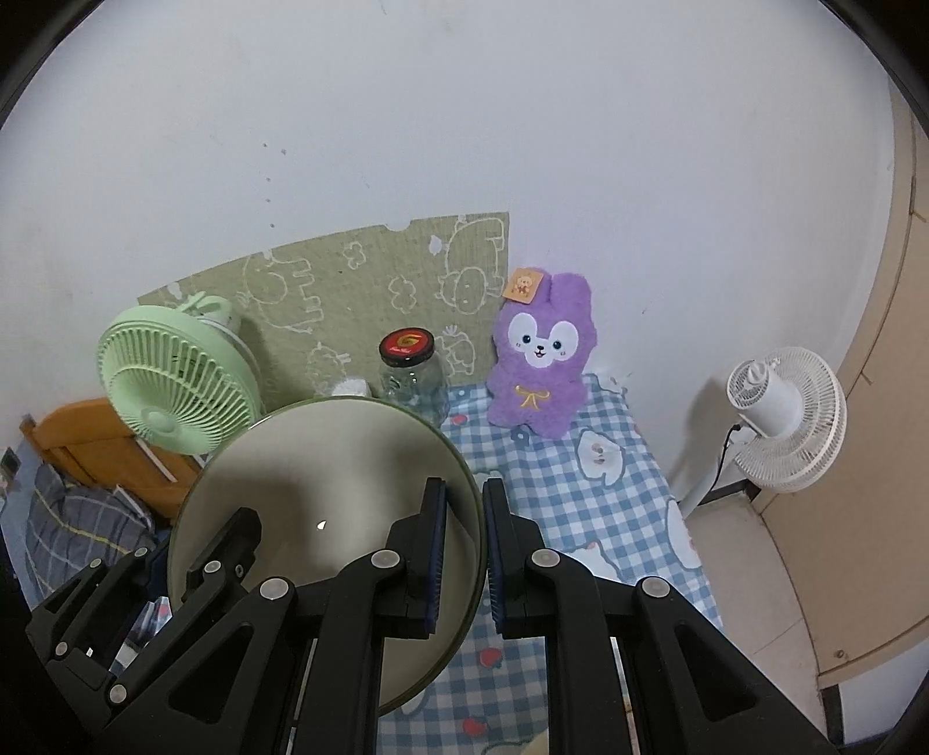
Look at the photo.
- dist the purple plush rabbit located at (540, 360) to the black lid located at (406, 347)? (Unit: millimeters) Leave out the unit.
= 167
